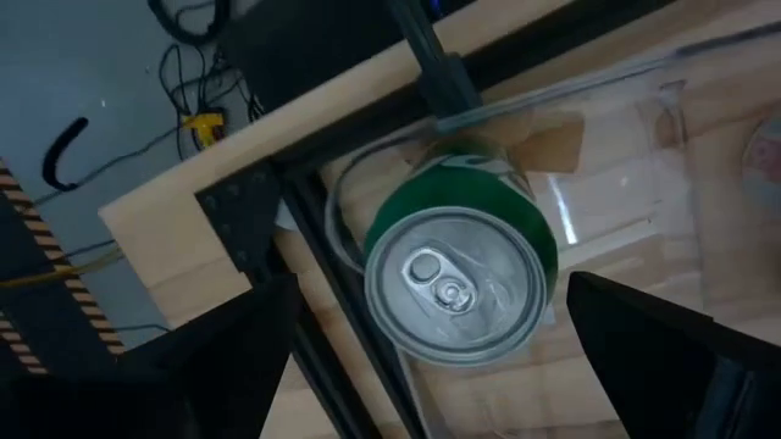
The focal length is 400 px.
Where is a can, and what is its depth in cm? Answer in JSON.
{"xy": [461, 264], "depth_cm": 11.9}
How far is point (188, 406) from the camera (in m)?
0.061
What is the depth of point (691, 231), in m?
0.217
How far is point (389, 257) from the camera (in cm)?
12.3
